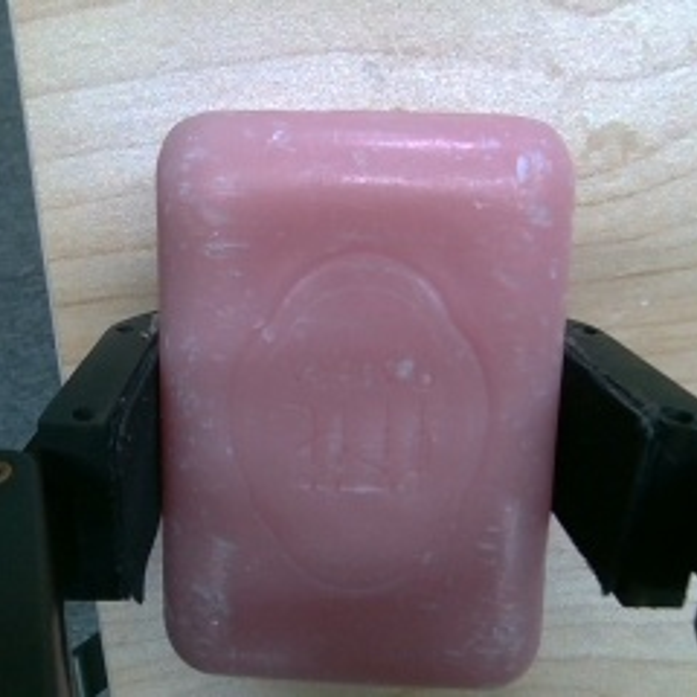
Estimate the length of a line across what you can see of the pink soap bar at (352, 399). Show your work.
Physical size ≈ 4.8 cm
Opposite edges: (164, 399), (556, 399)
Size in the image = 556 − 164 = 392 px
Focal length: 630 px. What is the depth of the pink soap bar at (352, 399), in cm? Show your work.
Depth = focal length × physical size / size in the image = 630 × 4.8 / 392 = 7.7 cm
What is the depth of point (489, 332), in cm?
7.4
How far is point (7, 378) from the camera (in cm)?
81.4
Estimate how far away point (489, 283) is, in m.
0.073
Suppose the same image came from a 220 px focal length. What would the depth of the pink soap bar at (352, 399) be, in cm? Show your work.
Depth = focal length × physical size / size in the image = 220 × 4.8 / 392 = 2.7 cm
